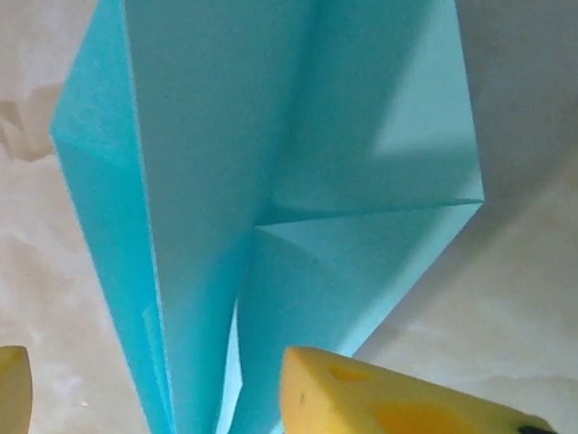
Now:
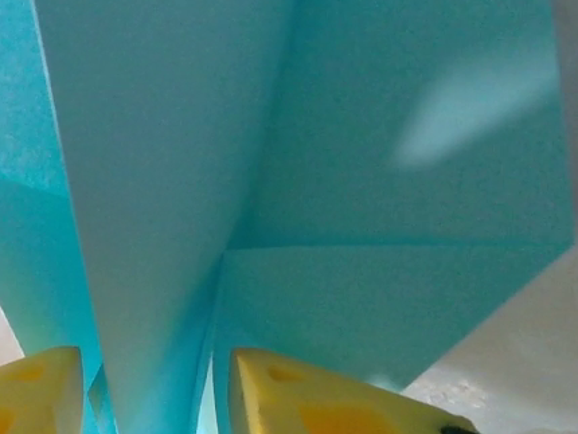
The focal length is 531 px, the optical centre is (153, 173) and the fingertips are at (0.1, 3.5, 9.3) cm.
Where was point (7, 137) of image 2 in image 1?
[101, 130]
